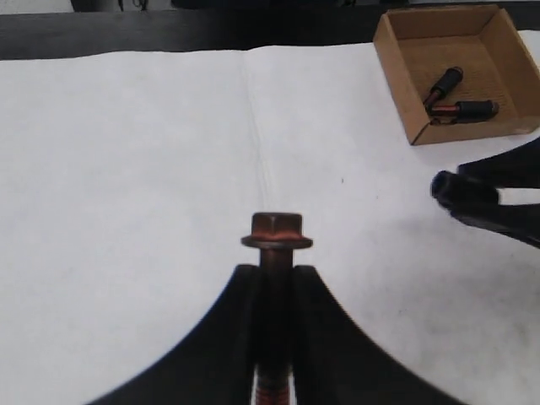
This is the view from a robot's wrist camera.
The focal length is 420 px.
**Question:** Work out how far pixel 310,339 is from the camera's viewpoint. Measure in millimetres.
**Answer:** About 82 millimetres

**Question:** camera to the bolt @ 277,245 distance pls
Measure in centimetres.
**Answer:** About 11.7 centimetres

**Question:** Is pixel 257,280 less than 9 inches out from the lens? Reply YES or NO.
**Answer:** YES

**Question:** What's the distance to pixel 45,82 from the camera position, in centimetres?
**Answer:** About 42.7 centimetres

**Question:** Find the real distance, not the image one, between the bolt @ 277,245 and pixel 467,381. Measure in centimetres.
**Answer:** About 31.5 centimetres

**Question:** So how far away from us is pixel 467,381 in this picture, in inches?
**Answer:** About 13.6 inches

